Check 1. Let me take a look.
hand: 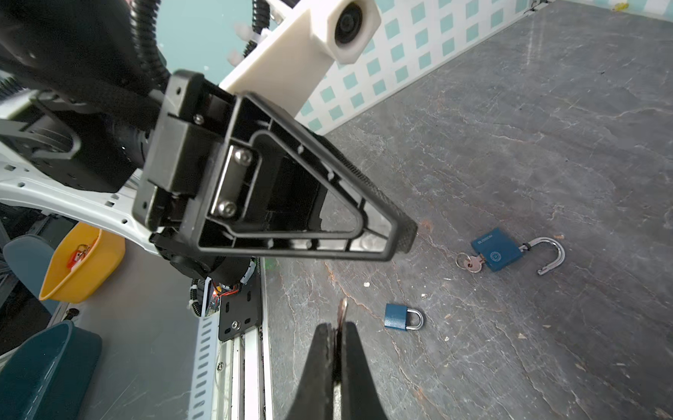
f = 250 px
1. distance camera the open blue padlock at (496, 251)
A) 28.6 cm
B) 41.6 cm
A) 28.6 cm
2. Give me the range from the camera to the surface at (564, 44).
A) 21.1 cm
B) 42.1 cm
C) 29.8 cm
B) 42.1 cm
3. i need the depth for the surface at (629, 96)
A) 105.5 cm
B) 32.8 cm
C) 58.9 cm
B) 32.8 cm
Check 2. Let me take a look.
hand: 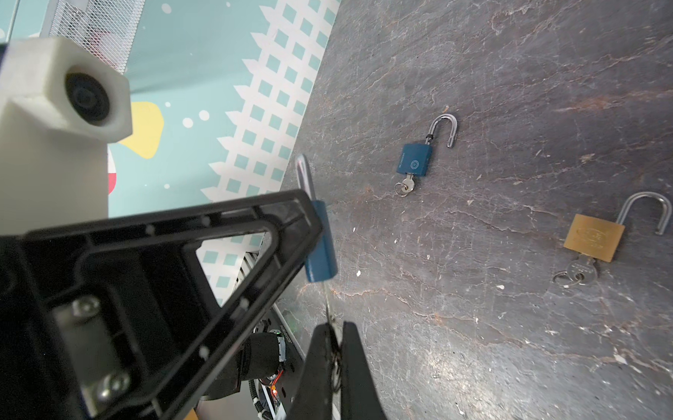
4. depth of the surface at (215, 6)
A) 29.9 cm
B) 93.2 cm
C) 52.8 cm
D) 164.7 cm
C) 52.8 cm
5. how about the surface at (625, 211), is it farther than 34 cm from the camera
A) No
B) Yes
A) No
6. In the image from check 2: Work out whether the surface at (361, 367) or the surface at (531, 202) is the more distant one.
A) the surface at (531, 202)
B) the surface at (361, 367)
A) the surface at (531, 202)
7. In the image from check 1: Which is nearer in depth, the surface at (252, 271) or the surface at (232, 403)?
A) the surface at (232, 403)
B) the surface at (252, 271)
A) the surface at (232, 403)
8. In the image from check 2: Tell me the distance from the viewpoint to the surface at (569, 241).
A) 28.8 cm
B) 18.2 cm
B) 18.2 cm
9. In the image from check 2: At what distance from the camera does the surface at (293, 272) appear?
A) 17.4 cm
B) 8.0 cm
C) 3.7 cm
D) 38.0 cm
B) 8.0 cm
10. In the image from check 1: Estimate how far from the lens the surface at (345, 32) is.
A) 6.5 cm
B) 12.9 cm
B) 12.9 cm
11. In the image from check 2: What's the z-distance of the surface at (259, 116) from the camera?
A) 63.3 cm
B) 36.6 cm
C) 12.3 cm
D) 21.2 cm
A) 63.3 cm
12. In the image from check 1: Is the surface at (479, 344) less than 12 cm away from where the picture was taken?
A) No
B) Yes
A) No
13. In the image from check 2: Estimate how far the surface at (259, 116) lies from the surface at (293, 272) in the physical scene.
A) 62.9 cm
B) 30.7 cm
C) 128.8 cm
A) 62.9 cm
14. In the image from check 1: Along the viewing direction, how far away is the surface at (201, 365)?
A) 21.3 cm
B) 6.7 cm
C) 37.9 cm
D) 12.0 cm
C) 37.9 cm
